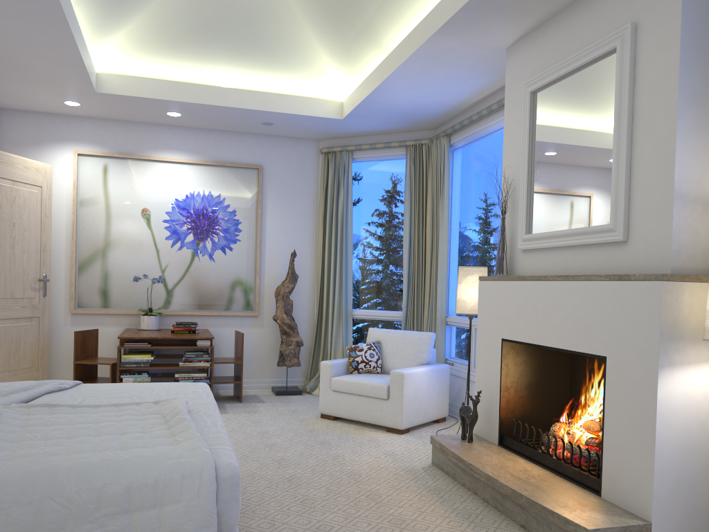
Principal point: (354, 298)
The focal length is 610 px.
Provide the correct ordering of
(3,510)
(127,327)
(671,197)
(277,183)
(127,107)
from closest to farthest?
(3,510)
(671,197)
(127,107)
(127,327)
(277,183)

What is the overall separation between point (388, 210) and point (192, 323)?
6.92 ft

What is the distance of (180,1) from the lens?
4.47 meters

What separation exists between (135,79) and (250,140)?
1332 mm

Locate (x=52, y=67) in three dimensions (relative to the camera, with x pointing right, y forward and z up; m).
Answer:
(-2.09, 4.24, 1.60)

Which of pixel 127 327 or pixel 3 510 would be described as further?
pixel 127 327

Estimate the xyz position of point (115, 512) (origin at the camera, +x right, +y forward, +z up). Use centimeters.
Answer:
(-67, 171, -59)

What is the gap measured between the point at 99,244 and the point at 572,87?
428 cm

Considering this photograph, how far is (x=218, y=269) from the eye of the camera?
5.88m

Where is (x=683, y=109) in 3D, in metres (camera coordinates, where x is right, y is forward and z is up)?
(1.30, 2.43, 0.75)

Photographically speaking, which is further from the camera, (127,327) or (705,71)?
(127,327)

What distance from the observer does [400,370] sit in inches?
173

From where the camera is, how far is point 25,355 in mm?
5090

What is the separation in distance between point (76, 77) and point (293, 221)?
91.4 inches

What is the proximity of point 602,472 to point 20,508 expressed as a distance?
2211 millimetres

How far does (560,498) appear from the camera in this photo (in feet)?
8.59

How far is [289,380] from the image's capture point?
6115 millimetres

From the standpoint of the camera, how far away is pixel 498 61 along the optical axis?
3893 millimetres

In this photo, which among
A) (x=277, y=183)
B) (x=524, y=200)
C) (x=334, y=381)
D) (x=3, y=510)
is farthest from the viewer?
(x=277, y=183)

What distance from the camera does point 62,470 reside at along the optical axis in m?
1.71

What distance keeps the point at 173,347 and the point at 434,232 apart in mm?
2429

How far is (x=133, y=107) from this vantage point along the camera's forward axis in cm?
515

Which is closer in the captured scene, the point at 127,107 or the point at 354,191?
the point at 127,107
